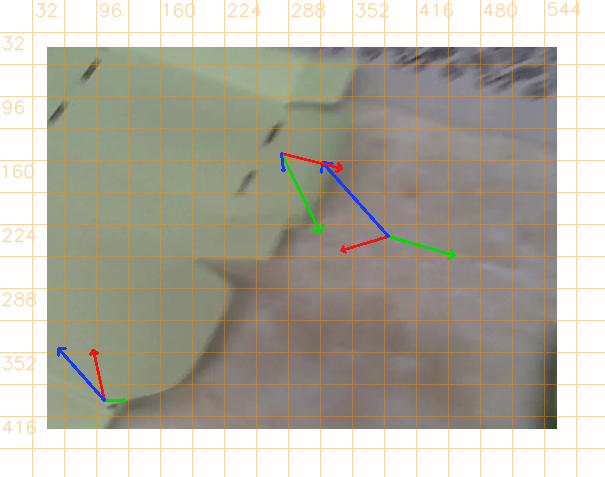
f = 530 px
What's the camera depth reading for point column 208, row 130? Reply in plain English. The estimated depth of point column 208, row 130 from the camera is 38.3 centimetres.
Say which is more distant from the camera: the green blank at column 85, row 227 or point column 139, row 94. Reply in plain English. Between the green blank at column 85, row 227 and point column 139, row 94, the object deeper in the scene is point column 139, row 94.
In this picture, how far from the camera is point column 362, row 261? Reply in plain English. From where the picture was taken, point column 362, row 261 is about 33.4 centimetres away.
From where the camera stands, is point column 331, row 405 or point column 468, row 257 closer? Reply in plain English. Comparing point column 331, row 405 with point column 468, row 257, the nearer to the camera is point column 331, row 405.
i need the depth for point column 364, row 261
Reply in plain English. The z-distance from the camera to point column 364, row 261 is 33.4 centimetres.
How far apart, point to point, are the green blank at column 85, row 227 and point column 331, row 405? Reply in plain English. The actual distance between the green blank at column 85, row 227 and point column 331, row 405 is close to 17.9 centimetres.
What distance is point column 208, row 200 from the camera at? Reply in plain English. The image puts point column 208, row 200 at a depth of 34.2 centimetres.
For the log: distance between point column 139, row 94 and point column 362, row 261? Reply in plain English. The direct distance between point column 139, row 94 and point column 362, row 261 works out to 20.7 centimetres.
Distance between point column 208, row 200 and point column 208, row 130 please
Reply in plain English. The distance separating point column 208, row 200 and point column 208, row 130 is roughly 6.7 centimetres.
